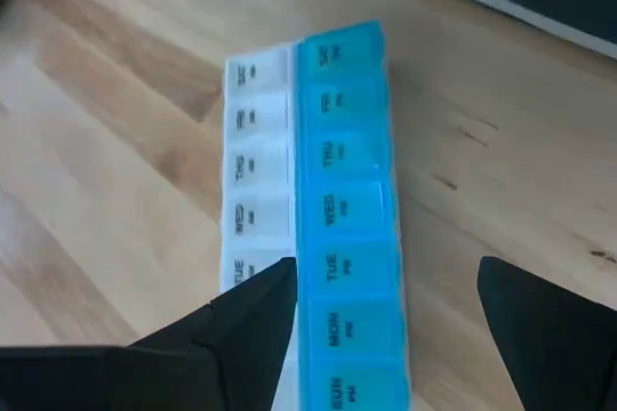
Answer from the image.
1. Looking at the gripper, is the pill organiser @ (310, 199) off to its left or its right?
left
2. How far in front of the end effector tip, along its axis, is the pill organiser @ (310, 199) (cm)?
7.2 cm
